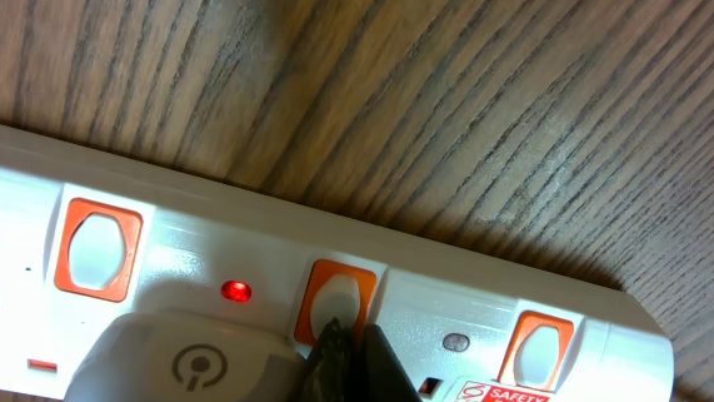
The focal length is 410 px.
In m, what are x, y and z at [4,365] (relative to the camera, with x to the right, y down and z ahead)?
(-0.088, 0.041, 0.102)

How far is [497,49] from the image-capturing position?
90 millimetres

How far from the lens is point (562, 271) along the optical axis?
4.76 inches

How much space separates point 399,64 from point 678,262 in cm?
10.3

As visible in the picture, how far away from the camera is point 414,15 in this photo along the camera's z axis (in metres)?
0.087

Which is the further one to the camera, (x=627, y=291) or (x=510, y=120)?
(x=627, y=291)

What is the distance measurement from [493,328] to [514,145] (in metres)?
0.046

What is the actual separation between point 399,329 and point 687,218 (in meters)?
0.088

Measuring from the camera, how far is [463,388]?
0.106 meters

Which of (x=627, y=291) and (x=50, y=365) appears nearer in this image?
(x=50, y=365)

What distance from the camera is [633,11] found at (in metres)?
0.086

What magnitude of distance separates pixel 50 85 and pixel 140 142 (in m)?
0.022

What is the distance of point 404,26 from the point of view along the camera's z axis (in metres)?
0.088

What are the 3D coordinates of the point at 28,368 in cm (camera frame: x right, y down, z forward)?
(-8.3, 4.2, 10.3)

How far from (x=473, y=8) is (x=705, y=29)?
5.3 centimetres

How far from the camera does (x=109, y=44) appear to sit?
0.089 m

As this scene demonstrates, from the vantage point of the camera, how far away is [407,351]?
3.96 inches

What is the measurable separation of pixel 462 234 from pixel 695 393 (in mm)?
120

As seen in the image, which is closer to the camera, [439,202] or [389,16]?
[389,16]

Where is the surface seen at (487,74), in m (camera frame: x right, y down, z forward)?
(0.030, -0.029, 0.093)

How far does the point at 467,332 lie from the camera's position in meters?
0.100
